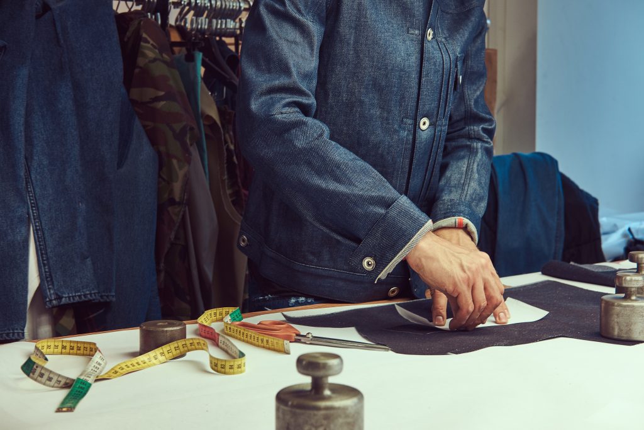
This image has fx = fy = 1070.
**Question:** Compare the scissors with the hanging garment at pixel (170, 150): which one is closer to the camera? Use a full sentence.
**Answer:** Between the scissors and the hanging garment at pixel (170, 150), the one that comes first in depth is the scissors.

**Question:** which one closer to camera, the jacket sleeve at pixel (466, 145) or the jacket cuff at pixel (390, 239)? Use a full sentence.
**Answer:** When the jacket sleeve at pixel (466, 145) and the jacket cuff at pixel (390, 239) are compared by distance to the camera, the closer is the jacket cuff.

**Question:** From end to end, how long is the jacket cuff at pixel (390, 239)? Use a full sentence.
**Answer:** At full length, the jacket cuff at pixel (390, 239) measures close to 0.12 m.

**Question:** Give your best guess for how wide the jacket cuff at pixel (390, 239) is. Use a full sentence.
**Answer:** To grasp the jacket cuff at pixel (390, 239), the gripper must open about 0.06 m.

